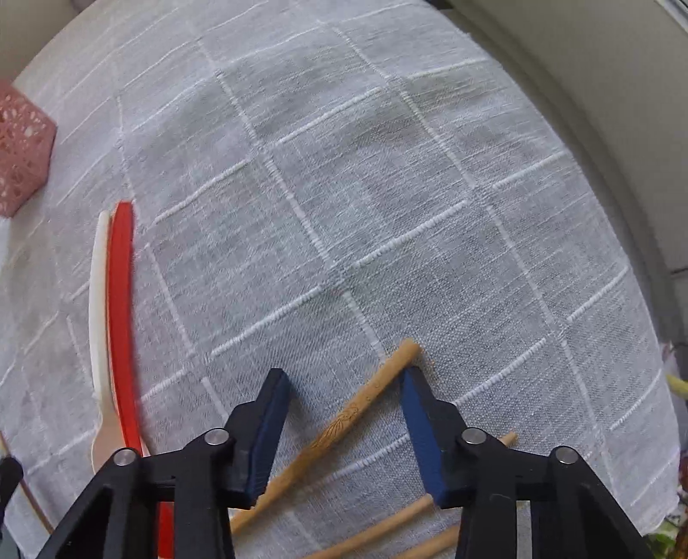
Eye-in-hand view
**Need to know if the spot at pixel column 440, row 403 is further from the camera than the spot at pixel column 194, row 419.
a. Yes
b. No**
b

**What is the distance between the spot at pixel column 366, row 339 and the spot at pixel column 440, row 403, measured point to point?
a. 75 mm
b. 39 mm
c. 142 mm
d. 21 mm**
b

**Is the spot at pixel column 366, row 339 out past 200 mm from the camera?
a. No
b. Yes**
a

